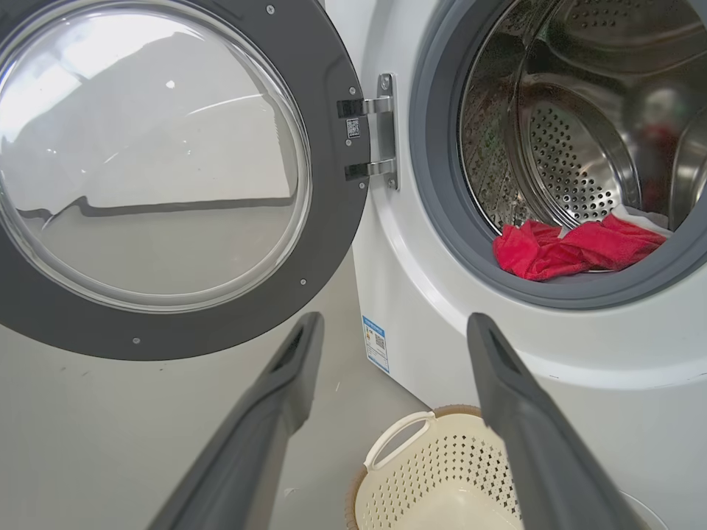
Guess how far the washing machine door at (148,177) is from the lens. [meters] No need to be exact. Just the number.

0.40

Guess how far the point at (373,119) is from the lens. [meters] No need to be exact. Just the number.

0.48

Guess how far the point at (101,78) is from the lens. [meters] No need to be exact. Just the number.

0.35

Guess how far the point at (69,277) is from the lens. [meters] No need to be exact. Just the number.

0.39

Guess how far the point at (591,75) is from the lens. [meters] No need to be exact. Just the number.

0.59

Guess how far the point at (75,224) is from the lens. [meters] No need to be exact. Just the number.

0.38

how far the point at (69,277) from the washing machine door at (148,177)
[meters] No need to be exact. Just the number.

0.13

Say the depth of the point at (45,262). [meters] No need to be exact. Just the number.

0.38

